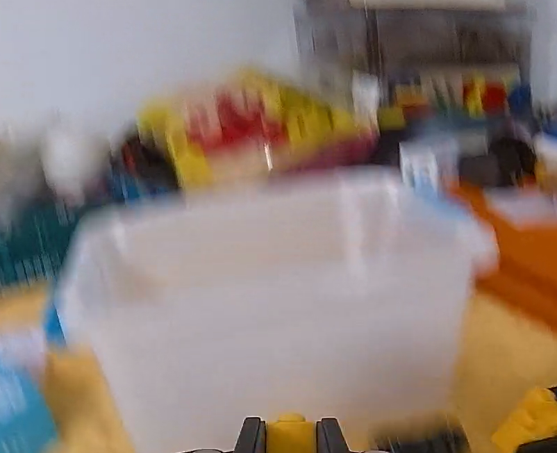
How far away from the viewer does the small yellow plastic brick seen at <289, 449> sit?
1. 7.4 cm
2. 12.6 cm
2

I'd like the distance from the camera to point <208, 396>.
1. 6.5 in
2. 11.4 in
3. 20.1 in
2

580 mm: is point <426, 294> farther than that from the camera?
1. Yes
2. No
2

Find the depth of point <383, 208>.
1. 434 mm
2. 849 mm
1

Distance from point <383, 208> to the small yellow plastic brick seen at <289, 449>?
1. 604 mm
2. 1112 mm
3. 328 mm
3

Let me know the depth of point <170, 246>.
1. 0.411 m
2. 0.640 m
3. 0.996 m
1

